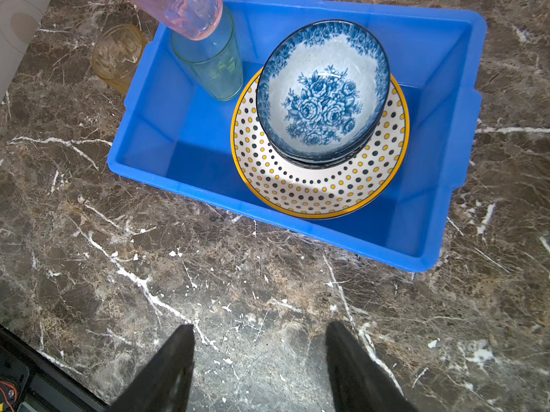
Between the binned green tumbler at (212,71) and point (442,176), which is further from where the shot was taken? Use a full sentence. Of point (442,176) and the binned green tumbler at (212,71), the more distant from the viewpoint is the binned green tumbler at (212,71).
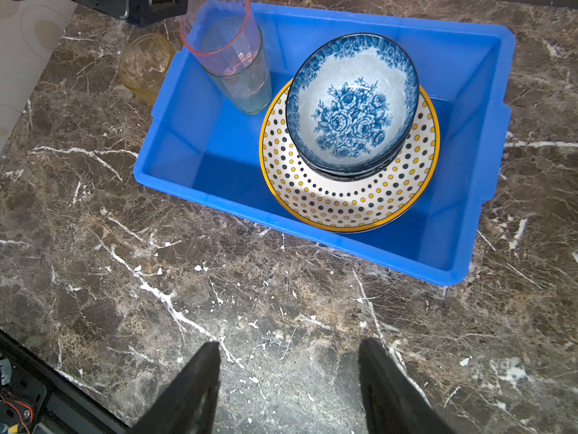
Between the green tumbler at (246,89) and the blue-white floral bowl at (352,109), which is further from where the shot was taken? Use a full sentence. Of the blue-white floral bowl at (352,109) and the green tumbler at (246,89), the more distant from the viewpoint is the green tumbler.
